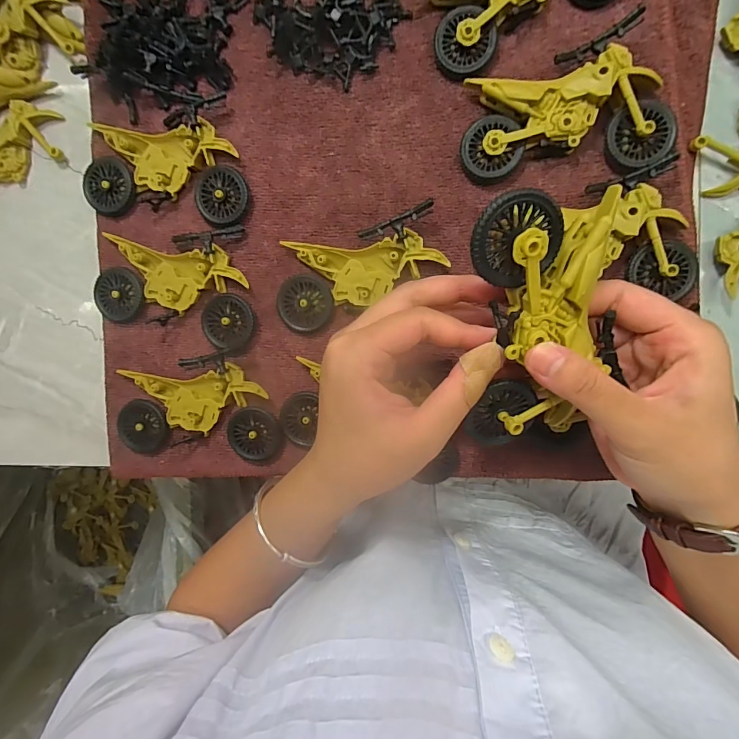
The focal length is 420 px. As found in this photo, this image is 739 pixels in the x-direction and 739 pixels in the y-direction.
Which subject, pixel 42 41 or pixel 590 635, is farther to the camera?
pixel 42 41

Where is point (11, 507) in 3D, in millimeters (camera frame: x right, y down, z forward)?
(-551, 213, 627)

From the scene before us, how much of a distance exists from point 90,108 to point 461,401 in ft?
1.065

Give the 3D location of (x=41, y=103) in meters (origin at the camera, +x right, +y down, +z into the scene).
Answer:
(-0.238, -0.193, 0.299)

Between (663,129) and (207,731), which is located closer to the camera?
(207,731)

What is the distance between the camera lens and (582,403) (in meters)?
0.176

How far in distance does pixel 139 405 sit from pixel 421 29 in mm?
310

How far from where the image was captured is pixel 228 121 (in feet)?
0.915

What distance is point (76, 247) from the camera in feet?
0.980

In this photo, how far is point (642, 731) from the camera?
0.161m

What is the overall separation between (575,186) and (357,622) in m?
0.275

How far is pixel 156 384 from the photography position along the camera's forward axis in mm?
290

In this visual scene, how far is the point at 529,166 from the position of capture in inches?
10.40

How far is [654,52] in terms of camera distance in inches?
9.86

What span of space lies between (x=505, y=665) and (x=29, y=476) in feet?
2.530

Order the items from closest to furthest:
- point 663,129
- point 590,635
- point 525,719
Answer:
point 525,719 → point 590,635 → point 663,129

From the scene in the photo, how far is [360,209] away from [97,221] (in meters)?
0.189

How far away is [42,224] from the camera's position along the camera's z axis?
30.1cm

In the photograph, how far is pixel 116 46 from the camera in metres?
0.258

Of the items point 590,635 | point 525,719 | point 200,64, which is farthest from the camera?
point 200,64

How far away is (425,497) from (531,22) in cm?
31.8

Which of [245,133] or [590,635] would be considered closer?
[590,635]

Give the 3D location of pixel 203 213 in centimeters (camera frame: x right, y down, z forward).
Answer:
(-11.3, -10.6, 28.1)
